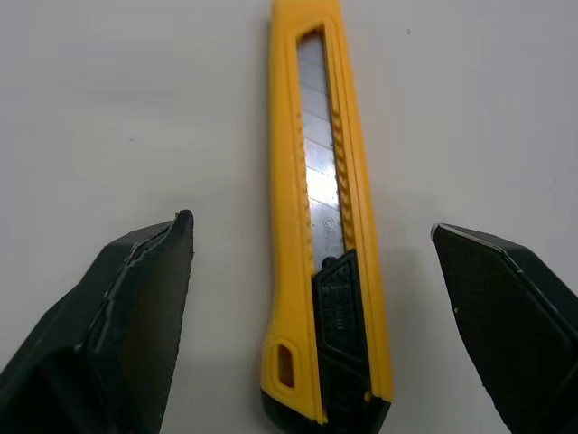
Query: Checking: how far is pixel (219, 119) from my camera right now? (in inches) Round it. Digits only.
Result: 5
Query: Compare the depth of pixel (498, 389) and pixel (268, 245). Which is farther?
Result: pixel (268, 245)
Query: What is the depth separation between pixel (327, 308) and pixel (326, 50), the farther of the two? (in inches) Round it. Digits only.
Result: 1
Query: Estimate depth: pixel (162, 179). (in inches) Round it. Digits only.
Result: 5
Query: More than 1.9 inches between the camera and pixel (131, 211)? Yes or no?
Result: yes
Query: What's the length of the vector from pixel (268, 245) to pixel (219, 119)? (in inches) Round it. Digits only.
Result: 2
